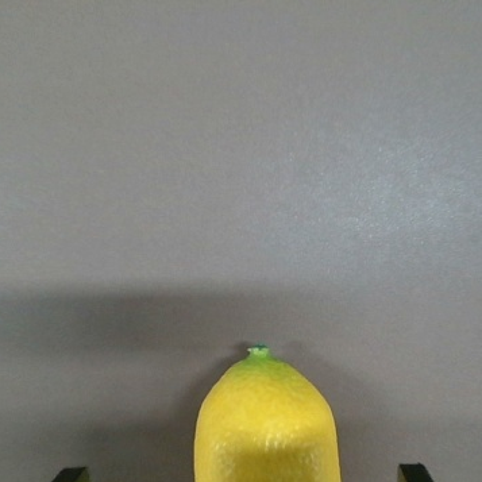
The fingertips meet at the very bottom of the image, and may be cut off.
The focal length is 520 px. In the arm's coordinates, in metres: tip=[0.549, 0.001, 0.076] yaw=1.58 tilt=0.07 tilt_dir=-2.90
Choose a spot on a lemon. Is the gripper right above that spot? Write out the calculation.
Lemon: pixel (268, 462)
Going straight down, the gripper lands at: (250, 445)
Gap right in the picture ≈ 0.006 m
Gap up in the picture ≈ -0.005 m
Picture right, in the arm's axes = (cos(yaw), sin(yaw)) = (cos(1.58), sin(1.58)) = (-0.009, 1.000)
Picture up, in the arm's axes = (-sin(yaw), cos(yaw)) = (-1.000, -0.009)
Move = gap right × picture right + gap up × picture up = 0.006 × (-0.009, 1.000) + (-0.005) × (-1.000, -0.009) = (0.005, 0.006) m
New position = tip + move = (0.549, 0.001) + (0.005, 0.006) = (0.554, 0.007) m
Length of the move = √(0.005² + 0.006²) = 0.008 m
Lined up (within 0.02 m)? 0.008 < 0.02, so yes
